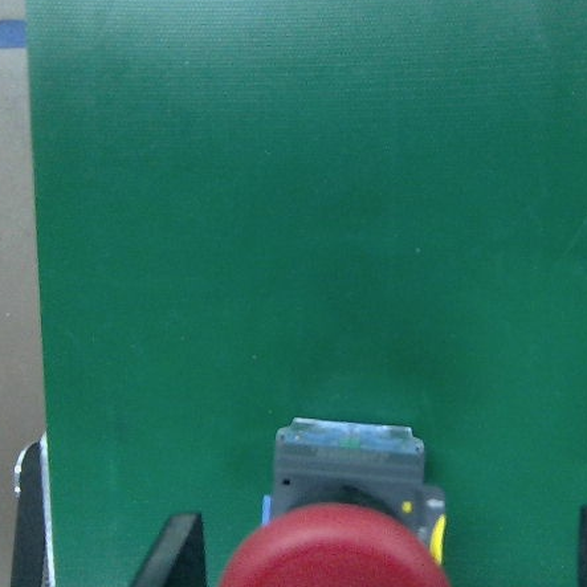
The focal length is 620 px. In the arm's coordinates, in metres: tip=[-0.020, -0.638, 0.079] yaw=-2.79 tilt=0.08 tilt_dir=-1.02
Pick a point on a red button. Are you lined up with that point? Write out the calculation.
Red button: pixel (329, 559)
Spot straight below the gripper: (387, 522)
Offset right in the image ≈ -0.013 m
Offset up in the image ≈ 0.002 m
Image right, in the arm's axes = (cos(yaw), sin(yaw)) = (cos(-2.79), sin(-2.79)) = (-0.939, -0.344)
Image up, in the arm's axes = (-sin(yaw), cos(yaw)) = (0.344, -0.939)
Move = offset right · image right + offset up · image up = -0.013 · (-0.939, -0.344) + 0.002 · (0.344, -0.939) = (0.013, 0.003) m
Goal = tip + move = (-0.020, -0.638) + (0.013, 0.003) = (-0.007, -0.635) m
Length of the move = √(0.013² + 0.003²) = 0.013 m
Lined up (within 0.02 m)? 0.013 < 0.02, so yes
